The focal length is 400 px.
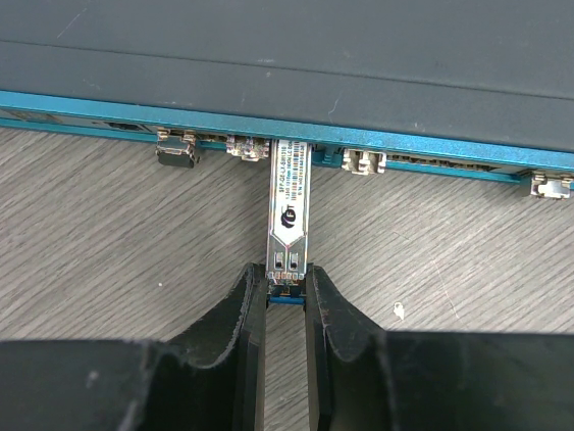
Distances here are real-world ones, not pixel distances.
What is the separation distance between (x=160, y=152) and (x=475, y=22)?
112mm

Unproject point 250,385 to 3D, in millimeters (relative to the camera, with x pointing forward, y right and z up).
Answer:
(75, -7, -32)

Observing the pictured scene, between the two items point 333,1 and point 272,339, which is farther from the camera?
point 272,339

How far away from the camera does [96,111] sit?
0.405ft

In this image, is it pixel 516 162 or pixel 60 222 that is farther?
pixel 60 222

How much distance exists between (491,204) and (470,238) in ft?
0.053

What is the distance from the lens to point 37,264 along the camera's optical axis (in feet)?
0.538

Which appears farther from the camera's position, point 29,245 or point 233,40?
point 29,245

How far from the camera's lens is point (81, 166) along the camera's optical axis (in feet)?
0.547

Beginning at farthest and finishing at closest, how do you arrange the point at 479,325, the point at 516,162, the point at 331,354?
1. the point at 479,325
2. the point at 516,162
3. the point at 331,354

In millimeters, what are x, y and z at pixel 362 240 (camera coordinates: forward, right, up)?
(160, 30, -10)

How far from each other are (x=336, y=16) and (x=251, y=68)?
0.031 m

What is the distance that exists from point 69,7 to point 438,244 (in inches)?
6.03

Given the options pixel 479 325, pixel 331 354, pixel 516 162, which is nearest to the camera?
pixel 331 354

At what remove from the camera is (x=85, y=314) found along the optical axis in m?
0.162

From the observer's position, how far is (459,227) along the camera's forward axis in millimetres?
159

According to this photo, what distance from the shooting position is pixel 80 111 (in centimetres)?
12.4

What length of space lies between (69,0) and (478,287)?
0.577ft

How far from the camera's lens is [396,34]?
12.2 centimetres

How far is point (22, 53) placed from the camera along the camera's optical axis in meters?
0.126

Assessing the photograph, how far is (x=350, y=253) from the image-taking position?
0.160 metres

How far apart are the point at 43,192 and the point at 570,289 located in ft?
0.715

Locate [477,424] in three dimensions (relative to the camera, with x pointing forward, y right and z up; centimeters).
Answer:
(2.9, 1.5, -1.6)
